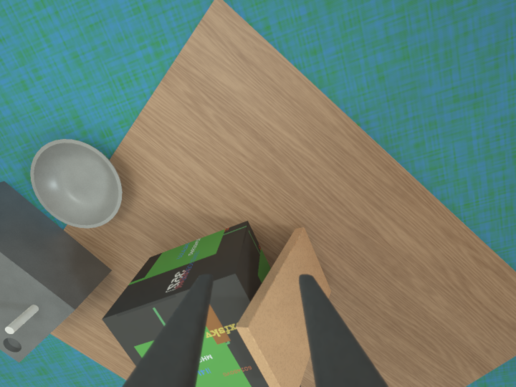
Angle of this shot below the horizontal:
71°
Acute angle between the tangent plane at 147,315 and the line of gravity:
90°
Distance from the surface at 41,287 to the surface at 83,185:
9cm
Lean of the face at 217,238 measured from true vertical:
0°
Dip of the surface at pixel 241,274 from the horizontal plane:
90°
